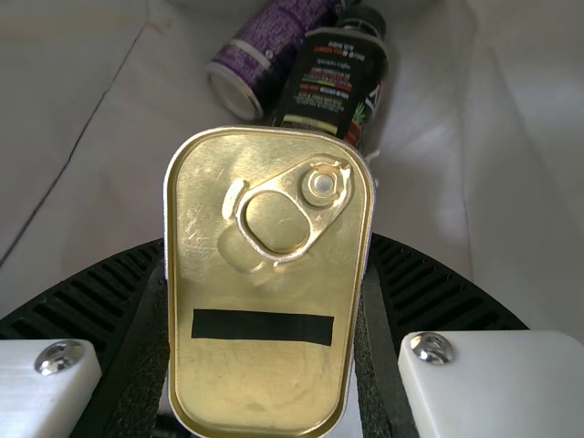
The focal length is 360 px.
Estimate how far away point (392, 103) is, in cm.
29.5
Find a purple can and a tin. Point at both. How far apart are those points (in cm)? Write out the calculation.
Purple can: at (269, 50), depth ~ 25.9 cm
Tin: at (265, 374), depth ~ 10.1 cm
Offset across the image ~ 16.6 cm
Depth offset = 25.9 - 10.1 = 15.8 cm
Distance = sqrt(offset across the image**2 + depth offset**2) = sqrt(16.6**2 + 15.8**2) = 22.9 cm
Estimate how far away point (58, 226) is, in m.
0.281
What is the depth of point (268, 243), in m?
0.096
